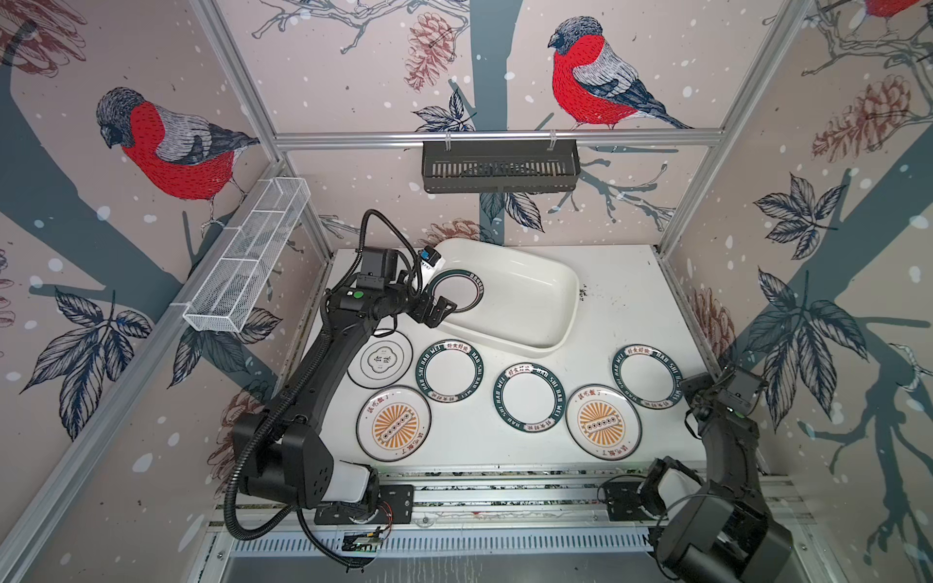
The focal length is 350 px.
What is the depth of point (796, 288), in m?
0.728
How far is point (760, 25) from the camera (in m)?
0.769
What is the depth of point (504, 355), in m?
0.974
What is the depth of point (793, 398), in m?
0.754
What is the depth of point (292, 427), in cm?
40.9
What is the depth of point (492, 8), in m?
0.762
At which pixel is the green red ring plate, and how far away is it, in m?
(475, 278), 1.130 m
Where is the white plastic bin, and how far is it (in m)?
(530, 307), 1.066 m
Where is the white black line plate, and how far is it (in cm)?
(381, 361), 96.4 cm
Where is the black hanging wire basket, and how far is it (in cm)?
(447, 163), 96.2 cm
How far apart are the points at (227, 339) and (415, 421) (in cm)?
47.1
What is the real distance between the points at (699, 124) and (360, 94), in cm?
88.5
